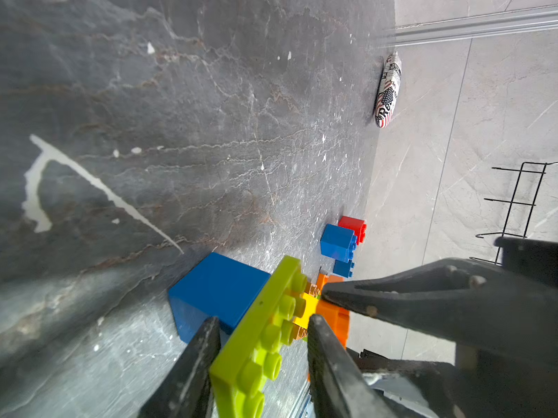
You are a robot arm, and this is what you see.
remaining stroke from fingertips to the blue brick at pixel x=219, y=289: 0.017 m
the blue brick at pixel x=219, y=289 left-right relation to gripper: Left
